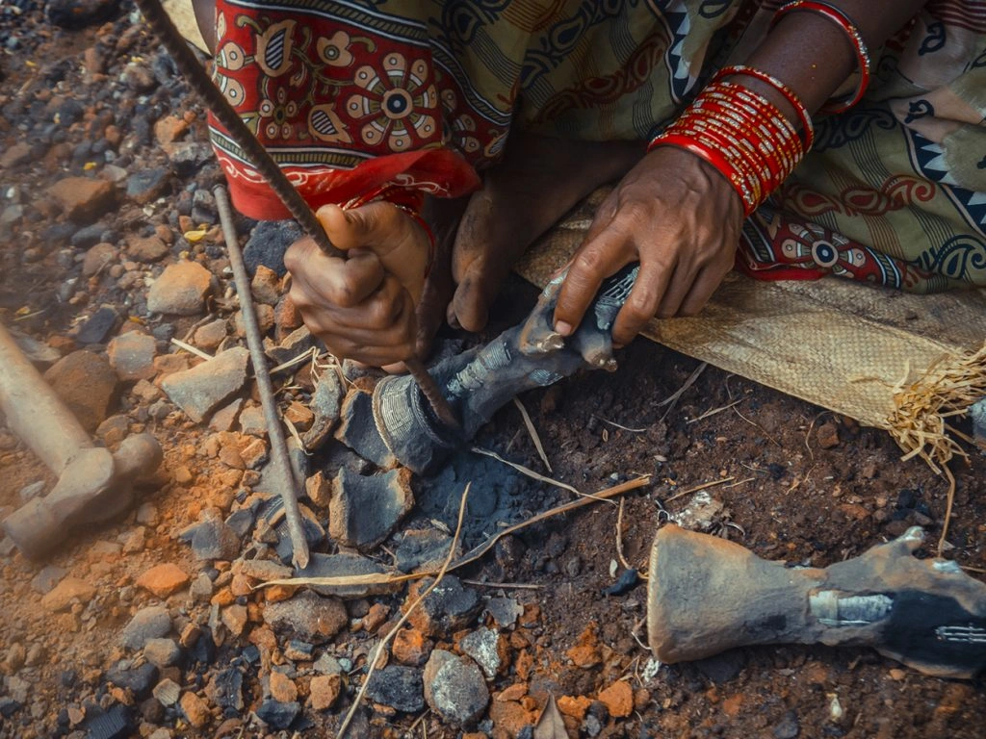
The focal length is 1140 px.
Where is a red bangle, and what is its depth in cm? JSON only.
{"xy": [784, 93], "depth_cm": 58.1}
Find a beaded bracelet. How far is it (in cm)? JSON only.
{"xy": [739, 139], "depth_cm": 58.6}
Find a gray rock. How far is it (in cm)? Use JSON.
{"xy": [345, 571], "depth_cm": 64.5}
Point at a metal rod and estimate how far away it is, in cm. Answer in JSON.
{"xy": [265, 386], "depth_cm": 71.0}
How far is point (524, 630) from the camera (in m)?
0.62
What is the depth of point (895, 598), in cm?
54.6
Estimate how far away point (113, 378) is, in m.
0.73
